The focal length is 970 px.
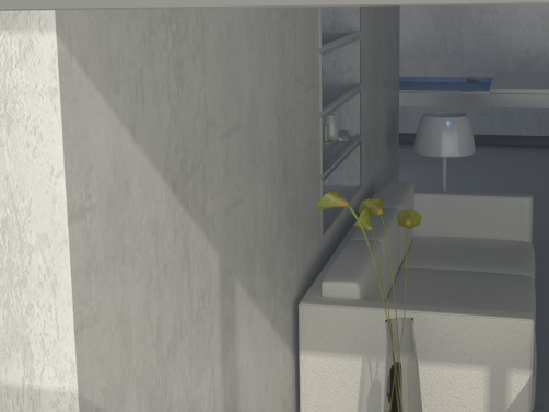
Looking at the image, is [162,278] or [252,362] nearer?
[162,278]

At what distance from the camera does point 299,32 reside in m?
3.41

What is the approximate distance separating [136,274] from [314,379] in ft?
5.20

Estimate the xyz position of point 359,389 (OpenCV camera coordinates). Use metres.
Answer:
(0.30, 0.64, 3.46)

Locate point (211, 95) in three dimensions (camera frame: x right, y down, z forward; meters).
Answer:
(-0.16, -0.28, 2.49)

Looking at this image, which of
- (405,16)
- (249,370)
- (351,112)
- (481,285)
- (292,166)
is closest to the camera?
(249,370)

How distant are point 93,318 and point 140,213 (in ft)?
0.95

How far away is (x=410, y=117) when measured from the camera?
9786 millimetres

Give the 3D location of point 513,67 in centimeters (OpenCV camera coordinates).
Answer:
(232, -135, 942)

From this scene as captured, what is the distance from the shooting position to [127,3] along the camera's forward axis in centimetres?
50

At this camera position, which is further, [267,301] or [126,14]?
[267,301]

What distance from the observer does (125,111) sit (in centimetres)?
195

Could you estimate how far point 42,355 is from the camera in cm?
180

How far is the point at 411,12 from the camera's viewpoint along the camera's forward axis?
9.54 m

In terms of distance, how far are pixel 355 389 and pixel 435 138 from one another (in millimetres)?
2258

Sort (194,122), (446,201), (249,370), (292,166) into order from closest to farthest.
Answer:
(194,122) < (249,370) < (292,166) < (446,201)

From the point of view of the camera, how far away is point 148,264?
6.94 feet

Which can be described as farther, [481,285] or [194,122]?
[481,285]

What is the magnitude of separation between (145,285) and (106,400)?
28cm

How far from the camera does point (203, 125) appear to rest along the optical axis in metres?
2.44

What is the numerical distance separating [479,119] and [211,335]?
7480 mm

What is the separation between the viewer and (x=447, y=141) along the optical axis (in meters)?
5.37

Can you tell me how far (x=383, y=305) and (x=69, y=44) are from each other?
1964mm
